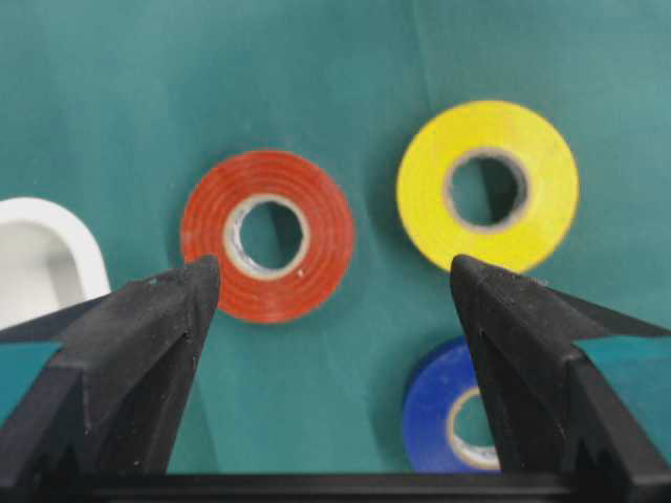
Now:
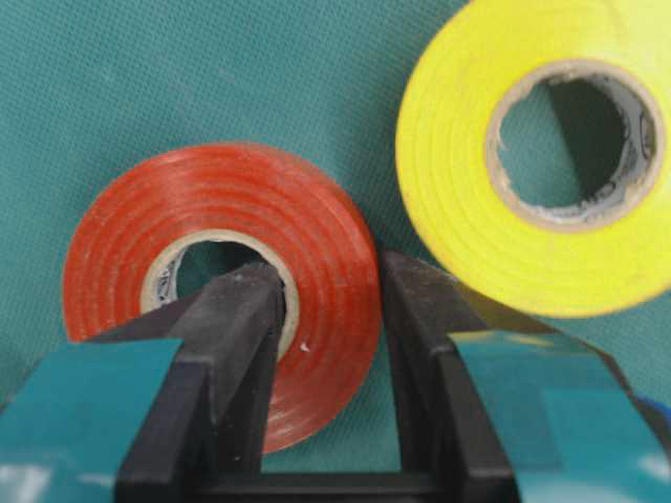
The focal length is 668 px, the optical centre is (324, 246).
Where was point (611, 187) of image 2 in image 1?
[507, 215]
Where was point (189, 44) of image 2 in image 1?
[293, 116]
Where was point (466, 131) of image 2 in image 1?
[435, 175]
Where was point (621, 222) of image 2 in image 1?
[509, 230]
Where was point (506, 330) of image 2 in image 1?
on the gripper
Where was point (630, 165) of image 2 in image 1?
[516, 205]
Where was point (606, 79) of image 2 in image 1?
[507, 159]
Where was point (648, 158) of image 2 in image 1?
[524, 200]
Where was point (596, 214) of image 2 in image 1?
[497, 226]
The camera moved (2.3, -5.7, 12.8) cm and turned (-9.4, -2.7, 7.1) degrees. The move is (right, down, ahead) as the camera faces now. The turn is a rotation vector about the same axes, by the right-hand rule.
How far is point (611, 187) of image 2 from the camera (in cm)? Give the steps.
Same point in image 1: (507, 215)
Lens distortion: small
With the camera's turn undone = (507, 215) rotated by (9.4, 2.7, -7.1) degrees = (534, 77)
Parallax in y = 77 - 187 = -110 px
Pixels from centre = 77 - 246 = -169 px
Depth = (focal length * move down - pixels from centre * move ahead) / parallax = (668 * (-5.7) - (-169) * 12.8) / (-110) = (-3807.6 - (-2163.2)) / (-110) = -1644.4 / (-110) = 14.9 cm
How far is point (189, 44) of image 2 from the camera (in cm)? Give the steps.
Same point in image 1: (293, 116)
Lens distortion: small
With the camera's turn undone = (293, 116) rotated by (9.4, 2.7, -7.1) degrees = (300, 1)
Parallax in x = 300 - 189 = 111 px
Pixels from centre = 300 - 324 = -24 px
Depth = (focal length * move right - pixels from centre * move ahead) / parallax = (668 * 2.3 - (-24) * 12.8) / 111 = (1536.4 - (-307.2)) / 111 = 1843.6 / 111 = 16.6 cm
